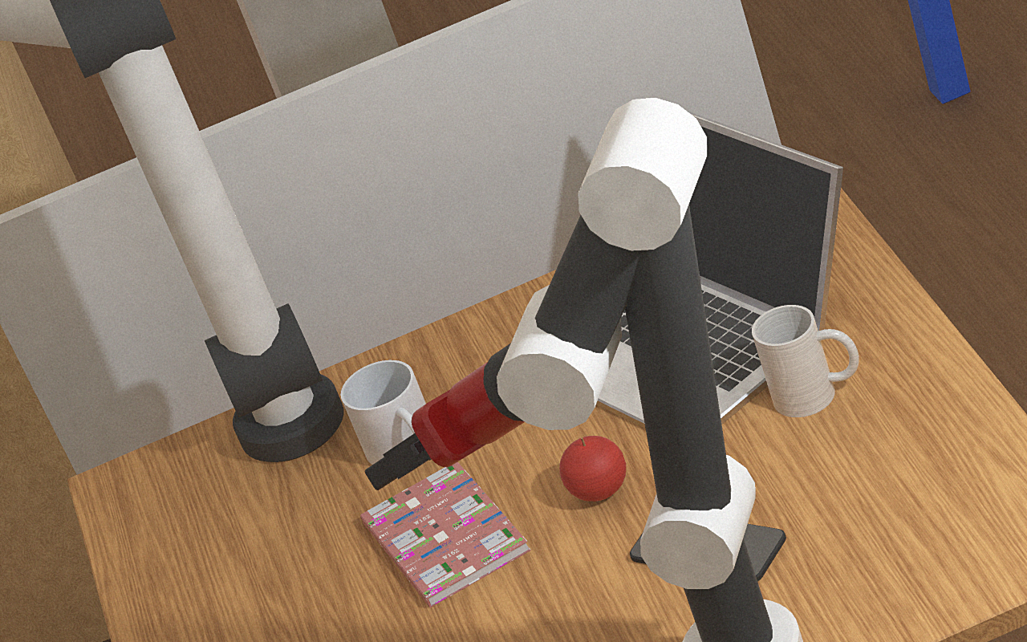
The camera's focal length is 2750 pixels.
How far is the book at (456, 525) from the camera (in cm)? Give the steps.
True span ≈ 12.2 cm
Opposite edges: (394, 562), (494, 504)
Span in pixels = √((494 - 394)² + (562 - 504)²) = 116 px
Distance = focal length × true span / span in pixels = 2750 × 12.2 / 116 = 289.2 cm
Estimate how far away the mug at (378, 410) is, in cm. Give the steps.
True span ≈ 8.2 cm
Opposite edges: (351, 422), (420, 393)
Span in pixels = √((420 - 351)² + (422 - 393)²) = 75 px
Distance = focal length × true span / span in pixels = 2750 × 8.2 / 75 = 300.7 cm
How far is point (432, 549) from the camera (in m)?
2.862
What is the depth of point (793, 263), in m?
2.971
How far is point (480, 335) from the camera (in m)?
3.160
